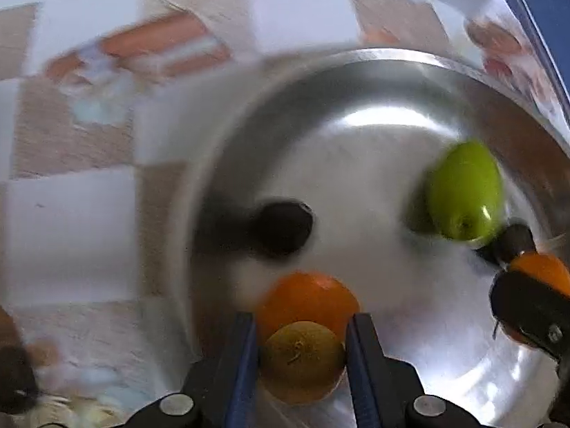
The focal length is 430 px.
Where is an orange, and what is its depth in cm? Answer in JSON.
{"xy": [322, 299], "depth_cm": 15.5}
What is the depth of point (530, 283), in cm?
12.7
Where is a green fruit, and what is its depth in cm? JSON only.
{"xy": [463, 186], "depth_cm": 18.5}
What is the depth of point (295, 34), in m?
0.23
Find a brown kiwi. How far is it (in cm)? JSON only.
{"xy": [302, 358], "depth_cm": 11.9}
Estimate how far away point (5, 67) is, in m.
0.19
